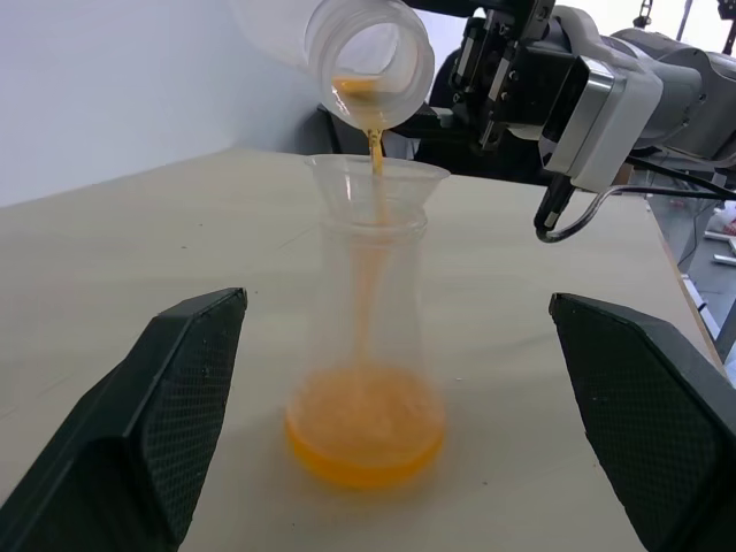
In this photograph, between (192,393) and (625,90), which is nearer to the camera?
(192,393)

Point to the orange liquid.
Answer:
[365, 429]

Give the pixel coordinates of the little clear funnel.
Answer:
(377, 188)

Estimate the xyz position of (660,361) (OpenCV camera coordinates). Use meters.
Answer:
(0.044, 0.013, 0.067)

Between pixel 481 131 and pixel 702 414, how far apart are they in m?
0.189

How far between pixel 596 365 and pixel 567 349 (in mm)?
12

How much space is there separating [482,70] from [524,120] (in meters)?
0.036

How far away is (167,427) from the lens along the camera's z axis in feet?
0.208

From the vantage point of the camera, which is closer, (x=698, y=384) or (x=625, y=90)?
(x=698, y=384)

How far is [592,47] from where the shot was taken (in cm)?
19.2

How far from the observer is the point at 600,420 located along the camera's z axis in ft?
0.265

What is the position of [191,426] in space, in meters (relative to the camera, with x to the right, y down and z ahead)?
(-0.028, 0.023, 0.071)

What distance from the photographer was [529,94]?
0.637ft

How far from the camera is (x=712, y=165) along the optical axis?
26.7 cm

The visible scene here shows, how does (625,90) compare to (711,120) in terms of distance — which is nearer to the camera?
(625,90)

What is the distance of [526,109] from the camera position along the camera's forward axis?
19.8 cm

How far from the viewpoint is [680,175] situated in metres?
0.294

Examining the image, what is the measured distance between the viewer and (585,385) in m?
0.086

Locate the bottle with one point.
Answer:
(365, 346)

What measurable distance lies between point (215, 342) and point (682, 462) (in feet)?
0.247
